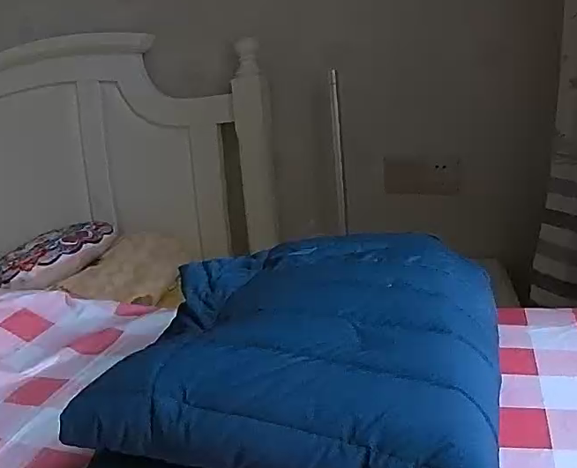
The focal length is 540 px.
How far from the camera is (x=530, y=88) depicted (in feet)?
3.641

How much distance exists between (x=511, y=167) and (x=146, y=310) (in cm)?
86.8

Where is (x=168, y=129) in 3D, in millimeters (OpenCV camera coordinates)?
(-299, -269, 1327)

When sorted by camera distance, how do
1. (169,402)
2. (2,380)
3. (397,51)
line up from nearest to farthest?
(169,402), (2,380), (397,51)

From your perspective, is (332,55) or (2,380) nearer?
(2,380)

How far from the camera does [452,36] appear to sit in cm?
113.8

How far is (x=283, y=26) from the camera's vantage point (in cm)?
123.0

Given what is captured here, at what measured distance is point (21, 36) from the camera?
54.91 inches

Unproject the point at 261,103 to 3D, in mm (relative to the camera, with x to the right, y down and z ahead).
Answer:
(-67, -305, 1243)

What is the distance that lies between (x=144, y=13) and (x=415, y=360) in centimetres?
126.2

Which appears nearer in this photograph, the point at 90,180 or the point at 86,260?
the point at 86,260

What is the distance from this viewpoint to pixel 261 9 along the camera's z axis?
4.041 feet

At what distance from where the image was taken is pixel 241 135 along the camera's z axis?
127.1cm

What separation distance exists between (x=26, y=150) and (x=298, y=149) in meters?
0.797

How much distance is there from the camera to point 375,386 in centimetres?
29.8

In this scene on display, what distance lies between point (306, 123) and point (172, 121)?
332 millimetres

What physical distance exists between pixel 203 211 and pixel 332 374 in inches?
42.41

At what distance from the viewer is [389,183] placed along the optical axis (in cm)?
124.8

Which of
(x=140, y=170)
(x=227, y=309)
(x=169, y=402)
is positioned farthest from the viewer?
(x=140, y=170)

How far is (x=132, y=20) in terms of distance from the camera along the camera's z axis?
4.297 feet

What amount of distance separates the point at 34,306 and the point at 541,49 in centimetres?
110.4

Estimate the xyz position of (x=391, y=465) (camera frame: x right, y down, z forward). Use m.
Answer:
(0.050, 0.114, 0.248)

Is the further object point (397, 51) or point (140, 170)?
point (140, 170)
